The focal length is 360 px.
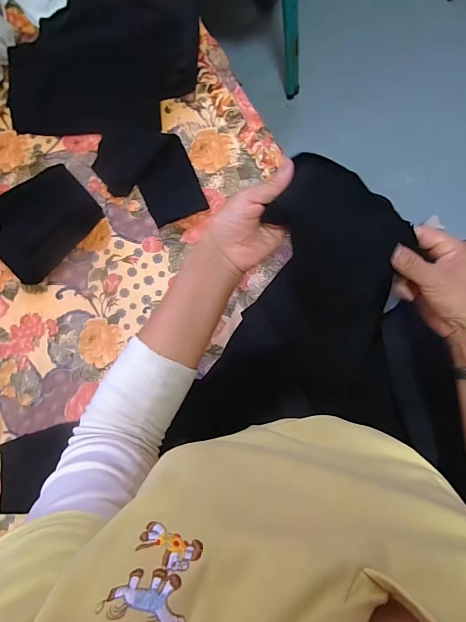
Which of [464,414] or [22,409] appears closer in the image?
[464,414]

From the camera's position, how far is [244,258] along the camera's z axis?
35.4cm

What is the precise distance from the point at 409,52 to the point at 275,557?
184.1cm

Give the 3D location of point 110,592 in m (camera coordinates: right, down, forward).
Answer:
(-0.052, 0.120, 0.148)

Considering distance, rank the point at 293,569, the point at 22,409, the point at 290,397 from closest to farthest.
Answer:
the point at 293,569 < the point at 290,397 < the point at 22,409

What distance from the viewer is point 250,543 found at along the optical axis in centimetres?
17.0

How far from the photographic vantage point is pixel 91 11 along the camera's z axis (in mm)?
599

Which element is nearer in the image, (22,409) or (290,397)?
(290,397)

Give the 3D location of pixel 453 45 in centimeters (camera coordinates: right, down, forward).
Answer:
(86.5, -104.2, 143.5)

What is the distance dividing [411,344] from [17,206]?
658 mm

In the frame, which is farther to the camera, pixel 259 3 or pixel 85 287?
pixel 259 3

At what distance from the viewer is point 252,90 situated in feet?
4.143

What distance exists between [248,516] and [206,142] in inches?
23.32

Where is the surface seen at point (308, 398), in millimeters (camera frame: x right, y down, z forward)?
(89, 104, 421)

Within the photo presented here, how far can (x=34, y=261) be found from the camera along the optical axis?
0.610 m

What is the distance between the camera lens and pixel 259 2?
124.2 cm

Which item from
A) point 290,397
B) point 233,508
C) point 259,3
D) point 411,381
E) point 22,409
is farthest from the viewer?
point 259,3

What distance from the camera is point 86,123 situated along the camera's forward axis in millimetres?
643

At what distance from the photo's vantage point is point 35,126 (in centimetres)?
66.1

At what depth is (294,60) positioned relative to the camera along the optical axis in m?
1.089

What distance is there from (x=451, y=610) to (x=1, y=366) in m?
0.680

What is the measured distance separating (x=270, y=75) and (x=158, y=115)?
0.793 meters

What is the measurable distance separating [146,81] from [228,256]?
465mm
